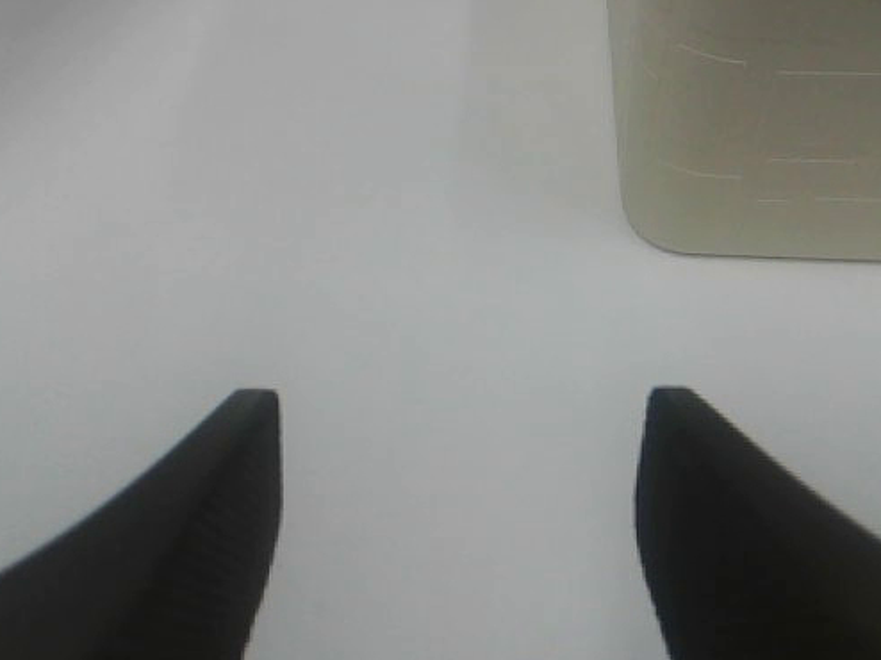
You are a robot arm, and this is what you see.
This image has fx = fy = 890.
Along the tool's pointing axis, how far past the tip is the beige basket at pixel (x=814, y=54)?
21.7 centimeters
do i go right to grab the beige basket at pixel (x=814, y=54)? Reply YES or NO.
YES
